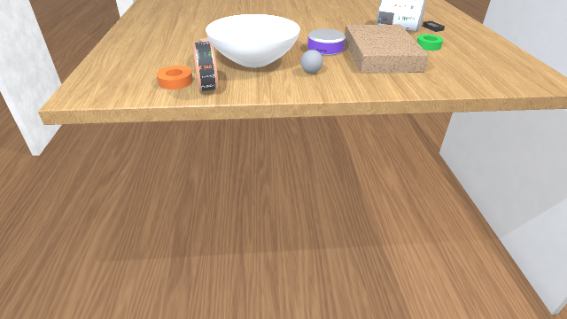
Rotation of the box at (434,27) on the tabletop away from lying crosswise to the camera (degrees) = 64
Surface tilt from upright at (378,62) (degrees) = 0
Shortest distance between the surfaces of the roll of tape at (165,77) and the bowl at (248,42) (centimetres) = 6.6
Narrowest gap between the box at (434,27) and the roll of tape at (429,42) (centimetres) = 8.6
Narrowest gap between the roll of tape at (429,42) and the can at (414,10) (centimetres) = 5.3
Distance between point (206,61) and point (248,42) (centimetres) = 23.3
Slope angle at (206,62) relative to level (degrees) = 57
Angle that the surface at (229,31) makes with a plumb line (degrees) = 36
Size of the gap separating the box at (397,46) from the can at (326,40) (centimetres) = 1.1
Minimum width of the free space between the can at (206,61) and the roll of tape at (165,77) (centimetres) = 0.9
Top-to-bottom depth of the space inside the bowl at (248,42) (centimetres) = 6.8
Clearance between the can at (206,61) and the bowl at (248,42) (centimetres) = 2.3
